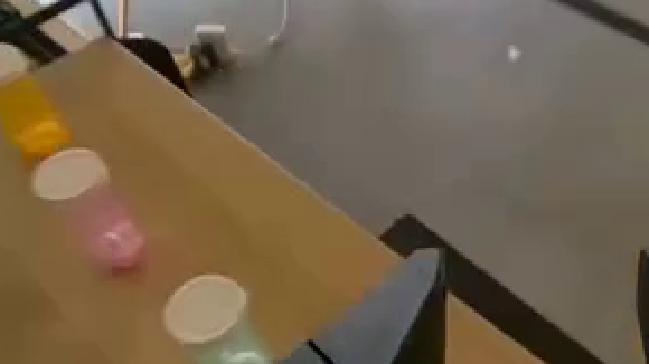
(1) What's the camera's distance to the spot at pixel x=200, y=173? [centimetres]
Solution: It's roughly 39.4 cm from the lens.
